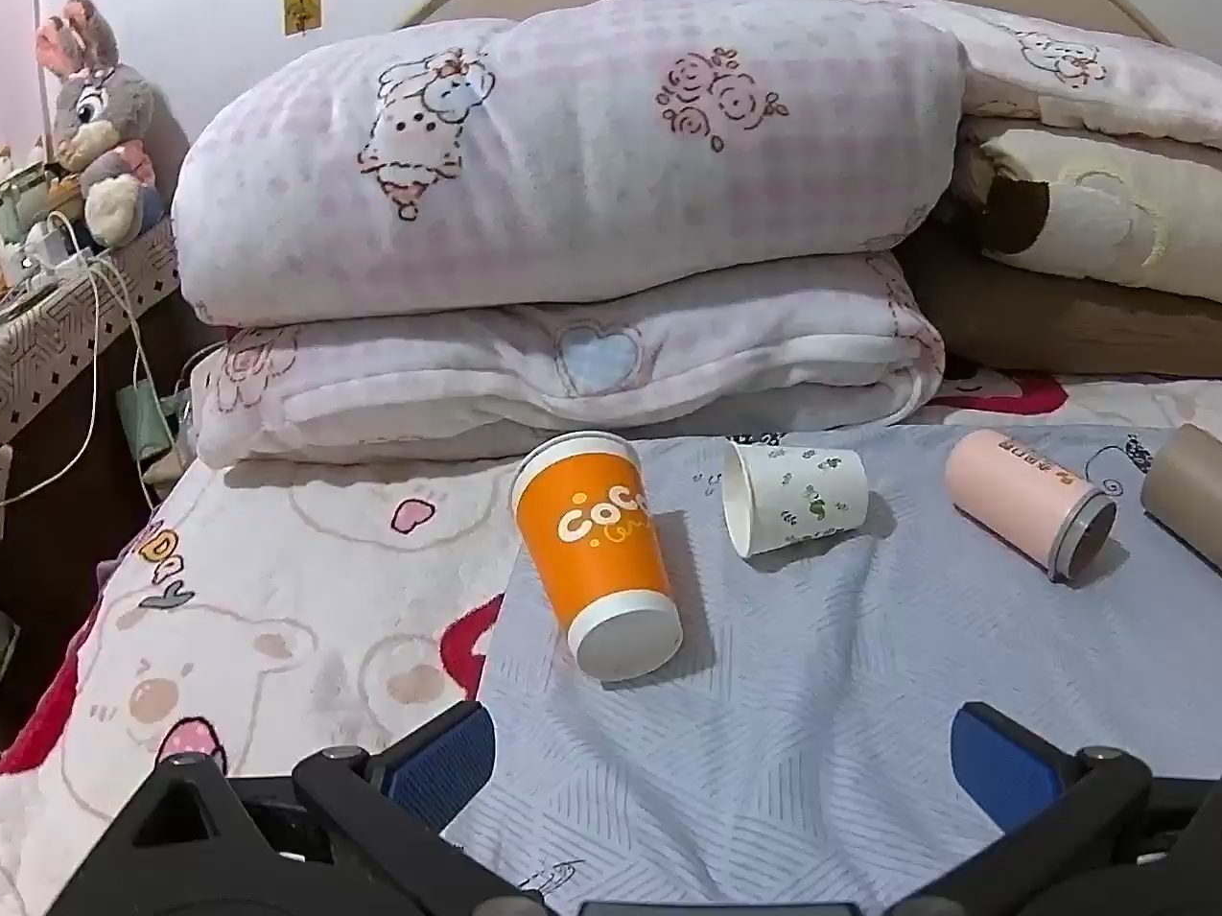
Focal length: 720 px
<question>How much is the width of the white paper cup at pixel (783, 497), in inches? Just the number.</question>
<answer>2.3</answer>
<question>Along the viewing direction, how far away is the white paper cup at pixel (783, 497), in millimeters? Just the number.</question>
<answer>427</answer>
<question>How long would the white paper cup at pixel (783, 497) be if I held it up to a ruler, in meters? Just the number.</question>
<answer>0.096</answer>
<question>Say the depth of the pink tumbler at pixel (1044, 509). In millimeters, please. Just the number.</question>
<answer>410</answer>
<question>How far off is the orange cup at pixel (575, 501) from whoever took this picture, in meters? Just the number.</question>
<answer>0.400</answer>
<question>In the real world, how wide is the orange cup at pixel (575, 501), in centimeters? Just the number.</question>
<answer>6.9</answer>
